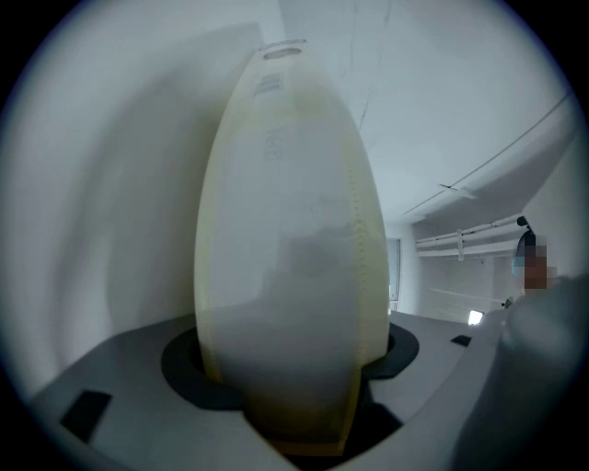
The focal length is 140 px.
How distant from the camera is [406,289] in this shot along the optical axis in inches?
73.22

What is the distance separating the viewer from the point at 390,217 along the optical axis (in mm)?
1812

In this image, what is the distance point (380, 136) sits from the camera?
60.7 cm

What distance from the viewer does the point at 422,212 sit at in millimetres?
1463

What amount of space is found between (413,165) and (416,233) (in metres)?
1.791

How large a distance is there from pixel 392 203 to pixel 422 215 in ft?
2.492

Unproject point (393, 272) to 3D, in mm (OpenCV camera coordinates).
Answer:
(1607, 593, 1933)

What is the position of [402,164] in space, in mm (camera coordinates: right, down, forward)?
(769, -511, 772)

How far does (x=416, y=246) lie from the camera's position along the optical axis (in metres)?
1.909

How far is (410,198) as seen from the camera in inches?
47.03

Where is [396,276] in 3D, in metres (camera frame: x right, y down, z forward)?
(1.659, 0.656, 1.918)

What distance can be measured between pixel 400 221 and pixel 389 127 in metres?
1.865

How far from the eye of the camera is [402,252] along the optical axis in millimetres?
1938

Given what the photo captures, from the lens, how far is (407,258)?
6.288 ft

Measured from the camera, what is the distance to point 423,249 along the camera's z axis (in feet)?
5.796
